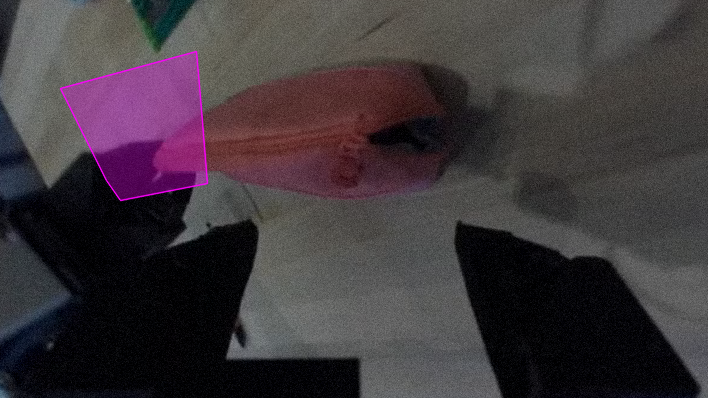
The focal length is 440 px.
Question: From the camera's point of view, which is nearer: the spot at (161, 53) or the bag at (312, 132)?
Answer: the bag at (312, 132)

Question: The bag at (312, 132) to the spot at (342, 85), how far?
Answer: 4.1 cm

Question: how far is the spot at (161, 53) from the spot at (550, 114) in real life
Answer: 37.3 cm

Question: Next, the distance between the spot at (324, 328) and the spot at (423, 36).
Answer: 29.9 cm

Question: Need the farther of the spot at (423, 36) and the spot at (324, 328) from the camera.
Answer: the spot at (324, 328)

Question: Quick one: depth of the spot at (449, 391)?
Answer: 36.6 cm

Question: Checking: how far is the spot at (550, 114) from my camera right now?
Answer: 23.5 cm

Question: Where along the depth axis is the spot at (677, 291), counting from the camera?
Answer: 22.9 cm

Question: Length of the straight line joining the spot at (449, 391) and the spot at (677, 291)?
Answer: 19.9 cm

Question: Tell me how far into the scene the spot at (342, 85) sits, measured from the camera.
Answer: 25.4 cm

